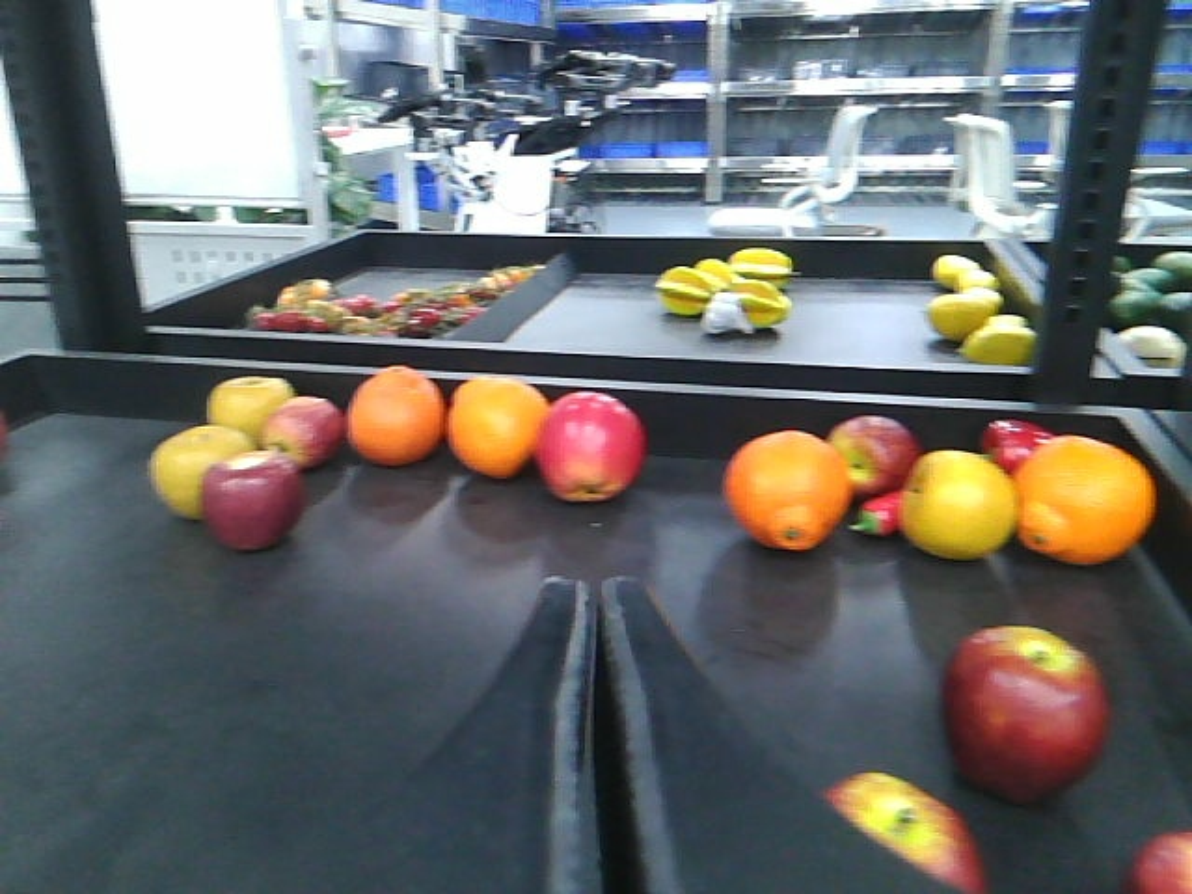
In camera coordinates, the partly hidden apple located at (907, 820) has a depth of thirty-six centimetres.
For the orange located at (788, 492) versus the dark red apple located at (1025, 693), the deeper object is the orange.
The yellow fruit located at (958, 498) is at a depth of sixty-seven centimetres.
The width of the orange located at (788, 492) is nine centimetres.
